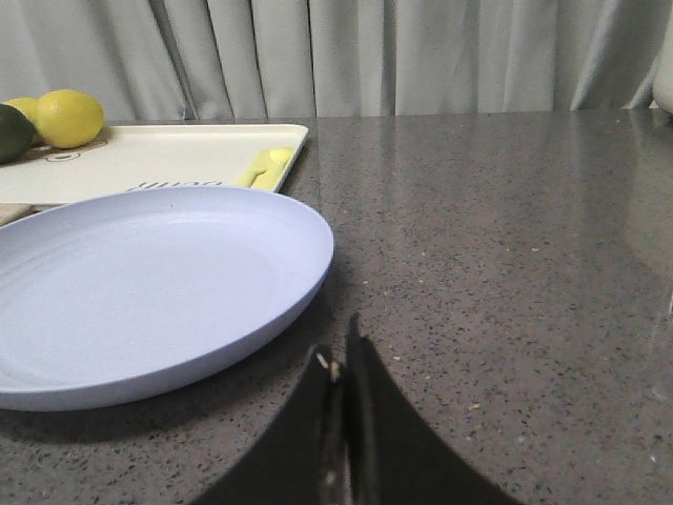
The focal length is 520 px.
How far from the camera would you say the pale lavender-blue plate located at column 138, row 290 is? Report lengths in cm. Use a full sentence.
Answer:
The distance from the camera to the pale lavender-blue plate located at column 138, row 290 is 31.2cm.
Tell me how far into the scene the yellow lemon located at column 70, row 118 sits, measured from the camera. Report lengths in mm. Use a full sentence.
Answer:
In this image, the depth of the yellow lemon located at column 70, row 118 is roughly 586mm.
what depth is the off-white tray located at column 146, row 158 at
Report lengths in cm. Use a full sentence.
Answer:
The camera is separated from the off-white tray located at column 146, row 158 by 56.8cm.
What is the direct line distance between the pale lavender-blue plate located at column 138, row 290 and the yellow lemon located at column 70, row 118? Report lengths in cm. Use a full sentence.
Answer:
The real-world distance between the pale lavender-blue plate located at column 138, row 290 and the yellow lemon located at column 70, row 118 is approximately 36.6cm.
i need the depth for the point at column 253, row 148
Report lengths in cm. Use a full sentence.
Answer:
The camera sees the point at column 253, row 148 at a depth of 59.3cm.
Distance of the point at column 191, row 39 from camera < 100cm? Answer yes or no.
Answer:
Yes.
